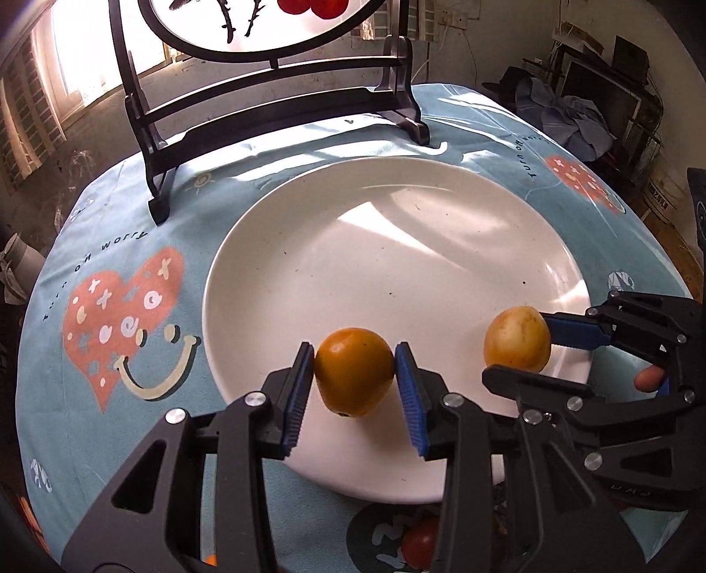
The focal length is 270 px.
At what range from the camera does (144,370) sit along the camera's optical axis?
0.14 m

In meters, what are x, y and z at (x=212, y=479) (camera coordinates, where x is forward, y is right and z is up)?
(0.109, -0.081, -0.116)

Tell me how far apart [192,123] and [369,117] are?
70.5 cm

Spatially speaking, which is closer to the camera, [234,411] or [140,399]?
[234,411]

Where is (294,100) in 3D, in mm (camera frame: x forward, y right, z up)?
(283, -74, 227)

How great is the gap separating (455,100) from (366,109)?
0.787ft

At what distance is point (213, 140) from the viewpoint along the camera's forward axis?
10.51 inches

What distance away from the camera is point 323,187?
221 mm

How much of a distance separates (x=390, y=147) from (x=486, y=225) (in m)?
0.16

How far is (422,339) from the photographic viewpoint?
0.517ft

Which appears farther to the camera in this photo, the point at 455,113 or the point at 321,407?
the point at 455,113

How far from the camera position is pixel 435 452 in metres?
0.06

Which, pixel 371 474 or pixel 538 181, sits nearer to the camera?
pixel 371 474

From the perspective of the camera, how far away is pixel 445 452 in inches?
2.53

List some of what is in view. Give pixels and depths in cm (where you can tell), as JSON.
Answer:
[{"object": "round orange fruit", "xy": [353, 379], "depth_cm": 10.8}, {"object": "black wooden stand", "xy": [274, 110], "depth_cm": 28.0}, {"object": "white plate", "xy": [397, 247], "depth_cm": 20.2}, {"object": "speckled yellow fruit", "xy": [514, 335], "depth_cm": 10.9}, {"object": "small red fruit", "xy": [419, 547]}]

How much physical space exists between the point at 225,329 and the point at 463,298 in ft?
0.50

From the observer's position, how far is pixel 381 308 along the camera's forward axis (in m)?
0.17

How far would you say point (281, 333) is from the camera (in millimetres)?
160
